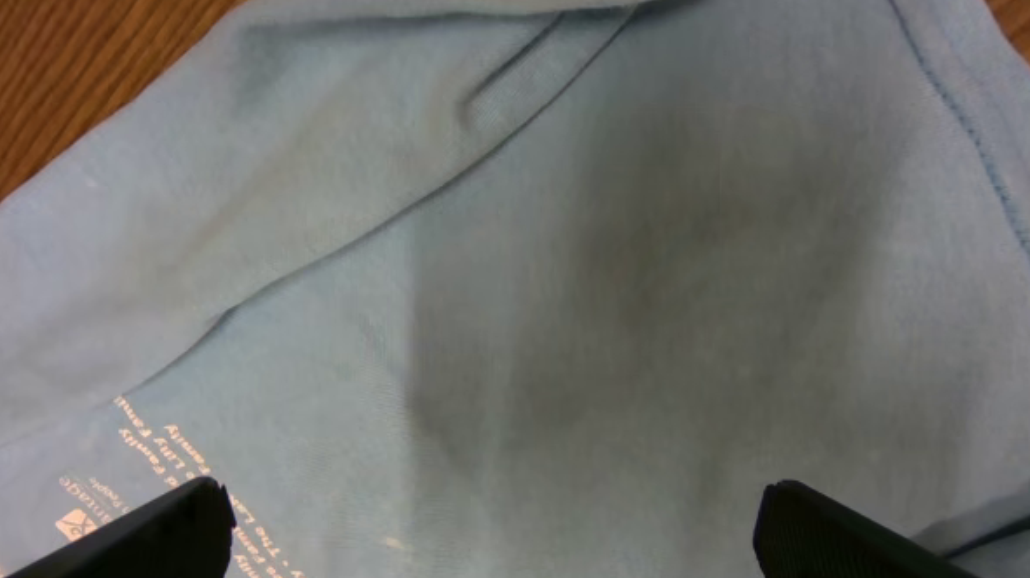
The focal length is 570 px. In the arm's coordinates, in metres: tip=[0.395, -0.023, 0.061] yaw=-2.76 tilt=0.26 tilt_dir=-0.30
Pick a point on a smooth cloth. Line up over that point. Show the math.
Smooth cloth: at (516, 268)
Going straight down, the gripper lands at: (543, 362)
Offset right in the picture ≈ -0.009 m
Offset up in the picture ≈ 0.026 m
Picture right, in the arm's axes = (cos(yaw), sin(yaw)) = (cos(-2.76), sin(-2.76)) = (-0.928, -0.372)
Picture up, in the arm's axes = (-sin(yaw), cos(yaw)) = (0.372, -0.928)
Move = offset right × picture right + offset up × picture up = -0.009 × (-0.928, -0.372) + 0.026 × (0.372, -0.928) = (0.018, -0.021) m
Goal = tip + move = (0.395, -0.023) + (0.018, -0.021) = (0.413, -0.044) m
Length of the move = √(0.018² + (-0.021)²) = 0.028 m
Lined up before the move (within 0.02 m)? 0.028 ≥ 0.02, so no
